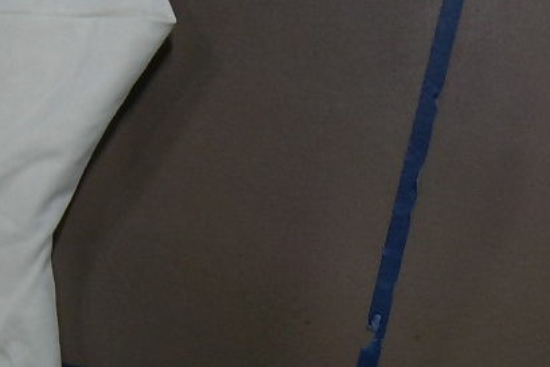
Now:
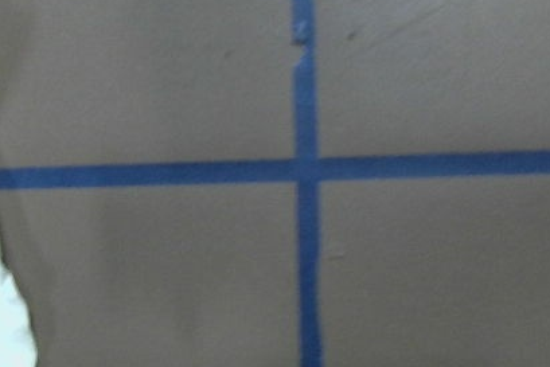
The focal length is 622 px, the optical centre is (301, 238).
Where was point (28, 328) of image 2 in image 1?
out of view
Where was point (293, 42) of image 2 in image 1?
[368, 328]
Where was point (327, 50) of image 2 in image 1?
[393, 343]
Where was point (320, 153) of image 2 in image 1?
out of view
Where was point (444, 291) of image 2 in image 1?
out of view
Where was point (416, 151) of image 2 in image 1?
out of view
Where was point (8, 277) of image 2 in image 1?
out of view
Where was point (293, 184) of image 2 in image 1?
out of view
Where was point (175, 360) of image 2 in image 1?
out of view
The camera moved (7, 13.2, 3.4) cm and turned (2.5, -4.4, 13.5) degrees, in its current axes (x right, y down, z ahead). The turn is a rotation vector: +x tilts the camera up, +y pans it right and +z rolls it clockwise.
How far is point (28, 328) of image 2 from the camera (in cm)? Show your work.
In image 1: out of view, so can't triangulate
Depth ≈ 27.6 cm
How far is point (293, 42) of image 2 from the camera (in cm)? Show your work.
In image 1: (368, 328)
Lens distortion: small
Without the rotation = (368, 328) rotated by (-2.5, 4.4, -13.5) degrees = (440, 333)
Disparity in y = 333 - 42 = 291 px
Pixels from centre = 333 - 238 = 95 px
Depth = (focal length × move down - pixels from centre × move ahead) / disparity = (622 × 13.2 - 95 × 3.4) / 291 = (8210.4 - 323) / 291 = 7887.4 / 291 = 27.1 cm
